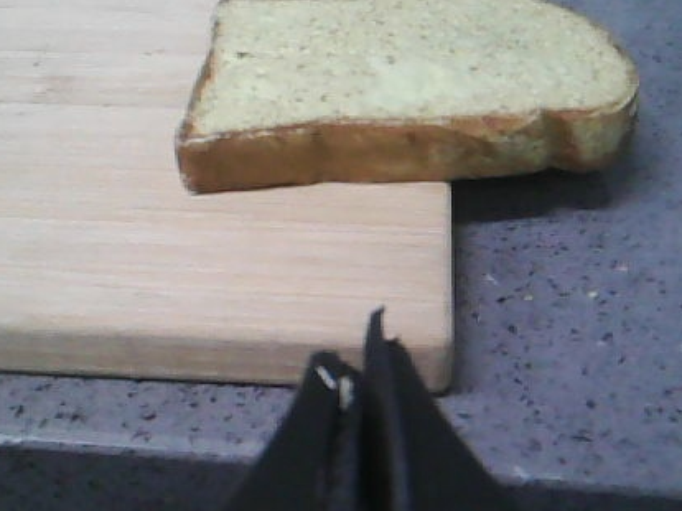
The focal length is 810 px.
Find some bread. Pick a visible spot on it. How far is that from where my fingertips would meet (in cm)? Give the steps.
Where the fingertips would meet: at (365, 411), depth ~ 11.7 cm
Bread: at (407, 84), depth ~ 25.6 cm
Forward = object depth - fingertip depth = 25.6 - 11.7 = 13.9 cm
Right of the fingertips ~ 1.7 cm
Down from the fingertips ~ -6.5 cm
Distance = sqrt(forward**2 + right**2 + down**2) = sqrt(13.9**2 + 1.7**2 + (-6.5)**2) = 15.4 cm
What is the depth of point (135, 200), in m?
0.234
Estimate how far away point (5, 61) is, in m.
0.316
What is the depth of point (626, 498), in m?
0.168
